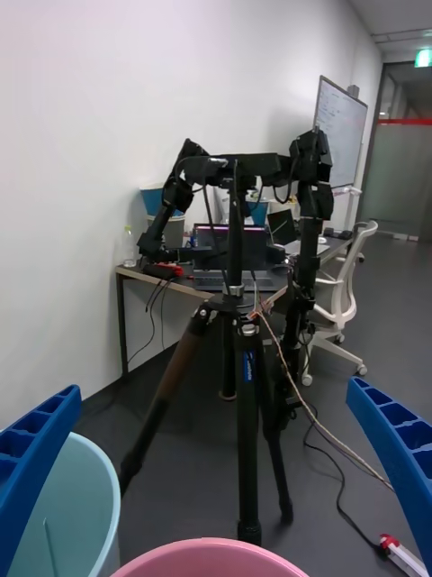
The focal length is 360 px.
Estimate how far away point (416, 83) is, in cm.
551.6
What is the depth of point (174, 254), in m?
0.995
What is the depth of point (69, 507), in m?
0.298
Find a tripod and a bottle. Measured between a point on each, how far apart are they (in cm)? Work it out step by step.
Tripod: at (247, 373), depth: about 70.7 cm
Bottle: at (128, 245), depth: about 179.1 cm
Gap across the image: about 63.2 cm
Depth gap = 179.1 - 70.7 = 108.4 cm
Distance = sqrt(gap across the image^2 + depth gap^2) = sqrt(63.2^2 + 108.4^2) = 125.5 cm
